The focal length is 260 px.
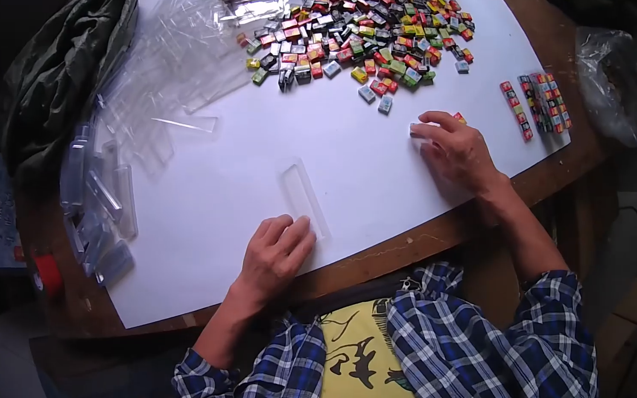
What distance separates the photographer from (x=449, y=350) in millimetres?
212

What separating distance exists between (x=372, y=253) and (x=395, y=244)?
39mm

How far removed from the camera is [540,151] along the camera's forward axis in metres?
0.384

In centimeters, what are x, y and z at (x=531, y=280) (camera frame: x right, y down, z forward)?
(30.8, 12.1, 27.7)

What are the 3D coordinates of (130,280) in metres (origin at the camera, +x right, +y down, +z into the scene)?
(-0.378, 0.162, 0.410)

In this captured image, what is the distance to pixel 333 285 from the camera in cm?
40.4

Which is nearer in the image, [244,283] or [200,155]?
[244,283]

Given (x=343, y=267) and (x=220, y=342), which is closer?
(x=220, y=342)

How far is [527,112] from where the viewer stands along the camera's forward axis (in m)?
0.380

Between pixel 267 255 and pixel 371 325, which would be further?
pixel 267 255

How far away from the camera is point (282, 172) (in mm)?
398

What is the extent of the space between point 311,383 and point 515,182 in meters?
0.466

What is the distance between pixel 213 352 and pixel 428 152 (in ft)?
1.441

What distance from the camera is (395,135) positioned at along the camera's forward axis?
1.291 ft

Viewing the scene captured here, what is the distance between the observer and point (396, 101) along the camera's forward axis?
1.286ft

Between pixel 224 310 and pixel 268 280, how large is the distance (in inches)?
3.64

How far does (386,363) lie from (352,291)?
0.585 ft

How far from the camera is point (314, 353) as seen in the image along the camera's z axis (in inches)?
9.79

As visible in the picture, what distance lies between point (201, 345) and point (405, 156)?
0.434 meters

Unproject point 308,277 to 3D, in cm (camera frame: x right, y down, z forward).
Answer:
(-1.6, 12.6, 41.2)

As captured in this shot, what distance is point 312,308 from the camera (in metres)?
0.392
